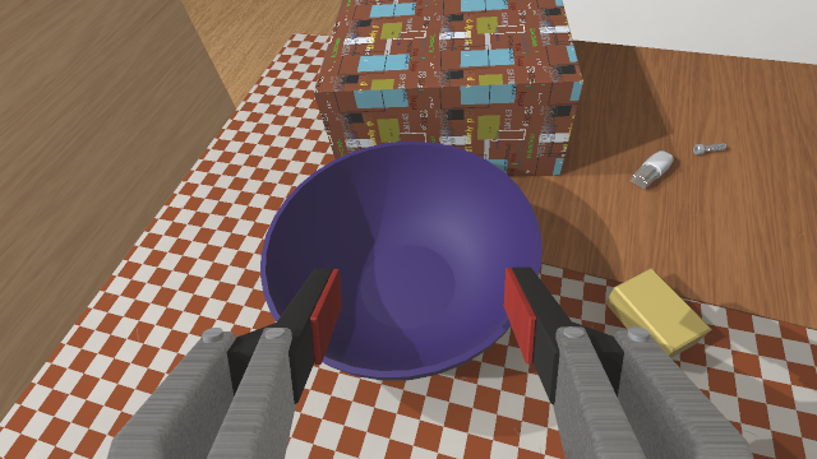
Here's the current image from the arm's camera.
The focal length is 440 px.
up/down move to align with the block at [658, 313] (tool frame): 52 mm down
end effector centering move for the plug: 165 mm to the right, 10 mm up
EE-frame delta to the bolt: 213 mm to the right, 22 mm up, 198 mm forward
